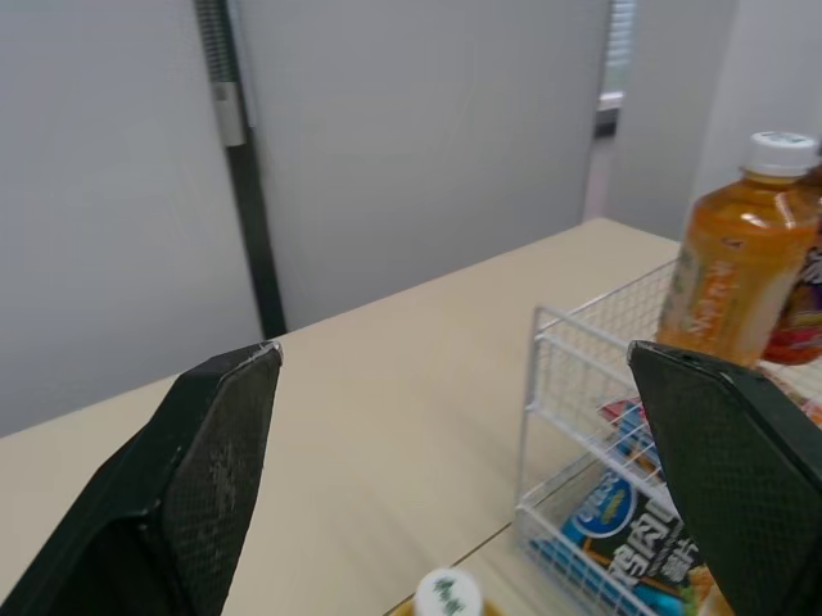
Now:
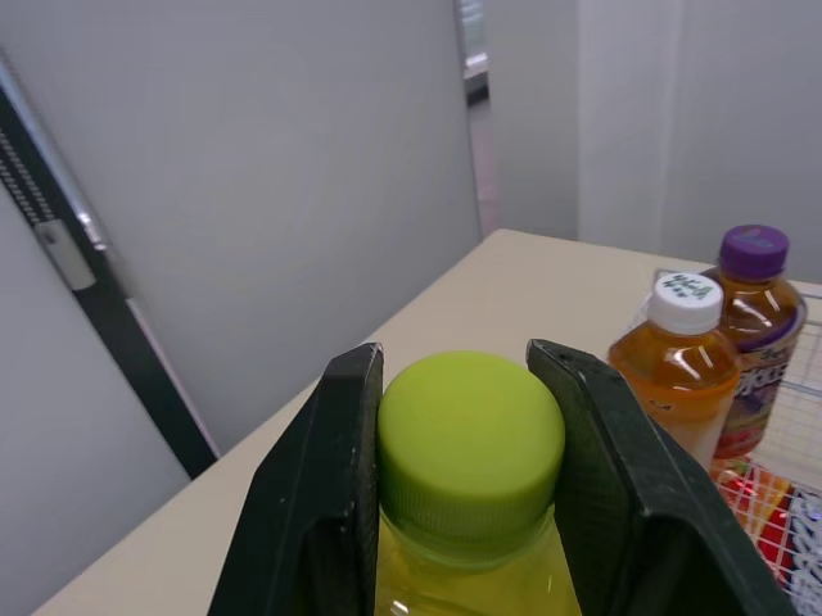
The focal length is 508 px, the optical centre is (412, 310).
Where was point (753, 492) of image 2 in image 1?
hidden
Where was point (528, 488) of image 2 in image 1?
out of view
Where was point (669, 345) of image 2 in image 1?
[755, 191]
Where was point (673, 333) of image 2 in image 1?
[764, 176]
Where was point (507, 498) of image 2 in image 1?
out of view
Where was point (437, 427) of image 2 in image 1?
out of view
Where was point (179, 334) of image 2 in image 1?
[293, 220]
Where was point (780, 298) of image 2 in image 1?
out of view
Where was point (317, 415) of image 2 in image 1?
on the gripper
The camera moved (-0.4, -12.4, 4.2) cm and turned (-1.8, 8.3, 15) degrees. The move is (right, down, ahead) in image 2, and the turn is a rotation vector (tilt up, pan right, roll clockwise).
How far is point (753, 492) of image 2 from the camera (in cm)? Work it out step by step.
Same point in image 1: hidden, so can't triangulate
Depth by eye ≈ 36.6 cm
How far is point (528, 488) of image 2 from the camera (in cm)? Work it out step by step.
Same point in image 1: out of view, so can't triangulate
Depth by eye ≈ 7.1 cm
